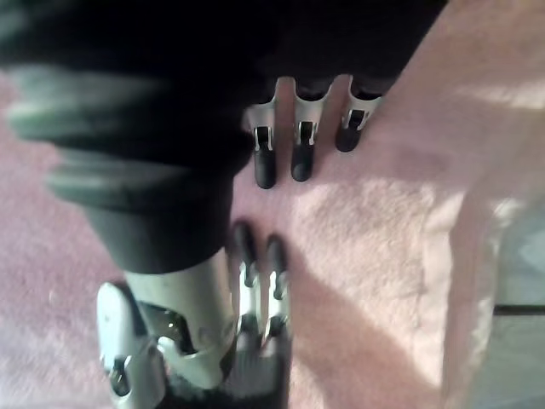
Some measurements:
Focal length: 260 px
Input: How long would a straight line from the towel @ (x=375, y=230) to point (x=257, y=150) be? Use a full sentence.
Output: The straight-line distance between the towel @ (x=375, y=230) and point (x=257, y=150) is 11.1 centimetres.
Input: please estimate depth for point (x=403, y=59)
Tell me briefly.
Output: Point (x=403, y=59) has a depth from the camera of 7.0 centimetres.
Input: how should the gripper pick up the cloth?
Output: pinch a fold or edge and lift gently
Input: closest to cam between point (x=323, y=61) and the towel @ (x=375, y=230)? Use a full sentence.
Output: Between point (x=323, y=61) and the towel @ (x=375, y=230), the lens is nearest to point (x=323, y=61).
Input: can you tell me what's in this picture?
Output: metal and black robot fingers are seen close up above a soft pink cloth that looks like a towel, with a bit of pale tiled floor at the right.
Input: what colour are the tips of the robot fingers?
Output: the fingertips are black.
Input: In this image, is point (x=257, y=150) over 30 centimetres away from the camera?
Output: No.
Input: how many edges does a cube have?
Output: twelve edges
